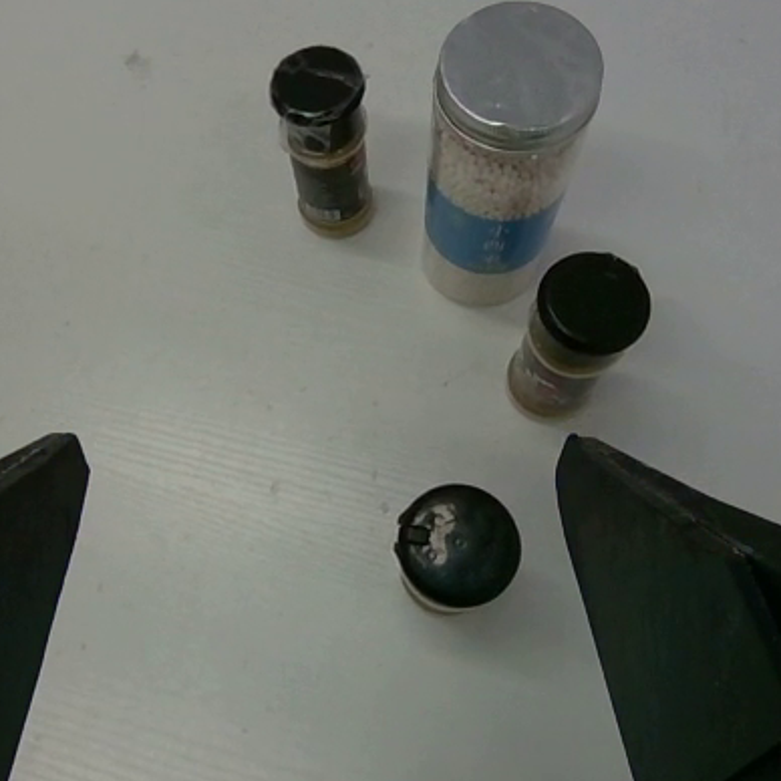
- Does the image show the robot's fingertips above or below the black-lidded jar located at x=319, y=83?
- Below
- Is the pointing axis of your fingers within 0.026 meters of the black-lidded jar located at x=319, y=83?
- No
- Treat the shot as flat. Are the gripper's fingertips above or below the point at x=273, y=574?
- Above
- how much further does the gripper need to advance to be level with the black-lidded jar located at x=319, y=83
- 0.216 meters
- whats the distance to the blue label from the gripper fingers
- 0.212 meters
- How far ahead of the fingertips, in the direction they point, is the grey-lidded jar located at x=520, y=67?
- 0.168 meters
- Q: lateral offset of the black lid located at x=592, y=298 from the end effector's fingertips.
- Right: 0.100 meters
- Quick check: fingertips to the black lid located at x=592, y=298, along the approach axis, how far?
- 0.119 meters
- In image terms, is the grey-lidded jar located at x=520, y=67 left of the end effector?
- No
